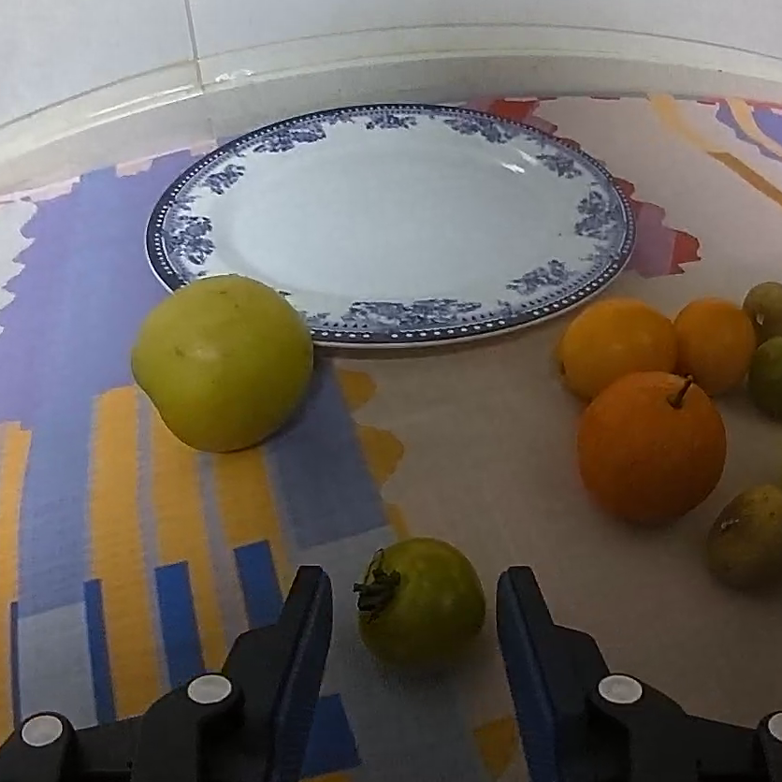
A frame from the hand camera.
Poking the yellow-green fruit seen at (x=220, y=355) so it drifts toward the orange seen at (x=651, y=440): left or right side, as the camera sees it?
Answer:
left
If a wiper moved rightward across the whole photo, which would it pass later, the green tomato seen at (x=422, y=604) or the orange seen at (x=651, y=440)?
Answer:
the orange
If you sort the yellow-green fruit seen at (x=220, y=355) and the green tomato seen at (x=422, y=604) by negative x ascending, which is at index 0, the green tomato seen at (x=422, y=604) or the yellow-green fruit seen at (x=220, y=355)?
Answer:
the green tomato
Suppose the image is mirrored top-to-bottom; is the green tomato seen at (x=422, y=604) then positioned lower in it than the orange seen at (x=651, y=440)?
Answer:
no
